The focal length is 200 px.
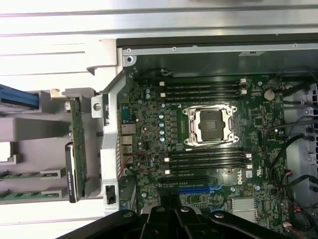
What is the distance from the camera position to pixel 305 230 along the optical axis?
35.7 centimetres

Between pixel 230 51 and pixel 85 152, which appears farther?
pixel 85 152

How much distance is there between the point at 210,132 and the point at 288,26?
0.271 meters

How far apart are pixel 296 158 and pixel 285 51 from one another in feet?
0.816

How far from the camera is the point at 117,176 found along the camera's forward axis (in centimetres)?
21.1

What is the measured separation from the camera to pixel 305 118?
378mm

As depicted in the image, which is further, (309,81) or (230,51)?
(309,81)

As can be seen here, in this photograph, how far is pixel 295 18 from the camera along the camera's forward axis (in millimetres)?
393

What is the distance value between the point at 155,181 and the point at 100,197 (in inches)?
4.40

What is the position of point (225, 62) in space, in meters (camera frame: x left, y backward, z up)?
(-0.098, -0.284, 0.086)

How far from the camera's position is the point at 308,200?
37.8 cm

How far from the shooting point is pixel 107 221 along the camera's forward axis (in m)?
0.093

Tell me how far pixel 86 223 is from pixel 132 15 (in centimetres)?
41.3

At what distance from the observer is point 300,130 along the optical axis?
1.226ft

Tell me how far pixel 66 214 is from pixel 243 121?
37.8cm

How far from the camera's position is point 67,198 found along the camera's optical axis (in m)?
0.366

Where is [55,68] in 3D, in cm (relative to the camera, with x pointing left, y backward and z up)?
(20.1, -38.0, 10.4)

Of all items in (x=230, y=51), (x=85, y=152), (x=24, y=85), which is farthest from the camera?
(x=24, y=85)

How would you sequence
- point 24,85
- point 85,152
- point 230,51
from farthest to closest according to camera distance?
point 24,85, point 85,152, point 230,51

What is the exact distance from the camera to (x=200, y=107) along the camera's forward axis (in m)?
0.362

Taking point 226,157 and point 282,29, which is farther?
point 282,29

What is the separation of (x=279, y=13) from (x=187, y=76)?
0.240 metres

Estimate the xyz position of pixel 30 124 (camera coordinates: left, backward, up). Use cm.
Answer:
(17.4, -26.3, -0.3)
